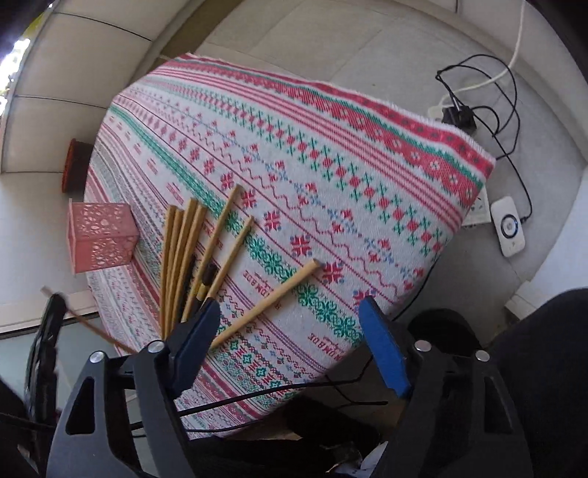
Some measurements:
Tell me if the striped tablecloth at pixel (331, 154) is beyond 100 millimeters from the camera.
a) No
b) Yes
b)
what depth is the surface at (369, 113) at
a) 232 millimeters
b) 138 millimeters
b)
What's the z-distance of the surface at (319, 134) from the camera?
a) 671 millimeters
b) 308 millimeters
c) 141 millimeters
c)
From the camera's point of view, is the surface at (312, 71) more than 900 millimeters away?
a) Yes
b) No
b)
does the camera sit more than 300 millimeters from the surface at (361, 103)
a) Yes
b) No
b)
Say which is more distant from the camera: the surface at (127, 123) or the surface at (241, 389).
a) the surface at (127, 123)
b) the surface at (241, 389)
a)
